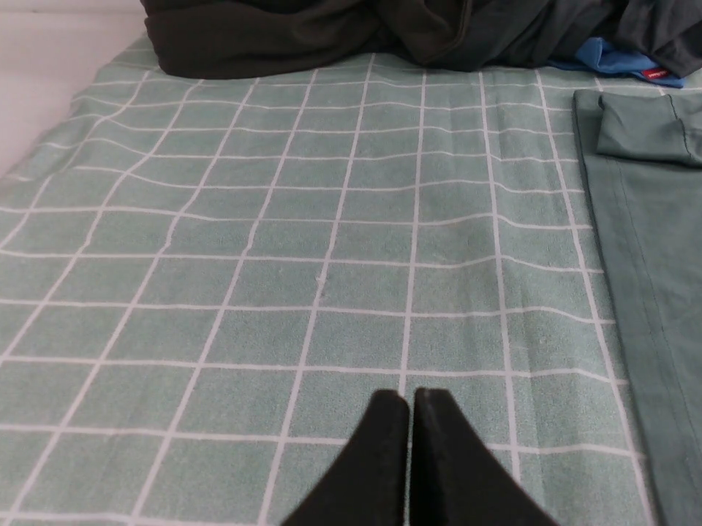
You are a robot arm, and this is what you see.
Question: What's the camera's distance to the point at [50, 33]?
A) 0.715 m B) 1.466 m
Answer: A

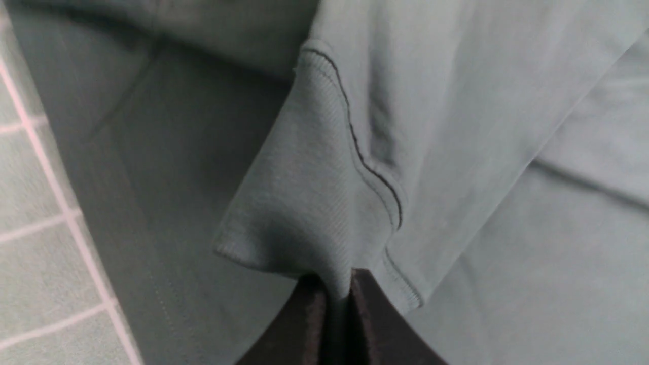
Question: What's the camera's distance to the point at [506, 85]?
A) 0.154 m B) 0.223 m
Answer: B

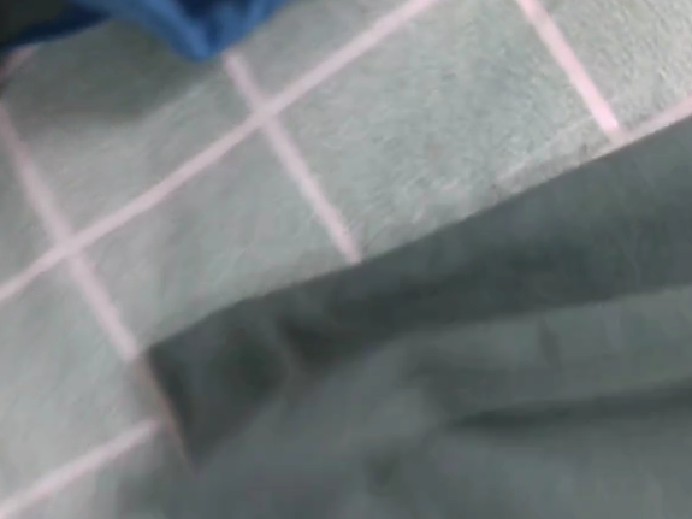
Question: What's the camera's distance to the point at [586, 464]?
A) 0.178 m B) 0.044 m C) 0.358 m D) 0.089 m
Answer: A

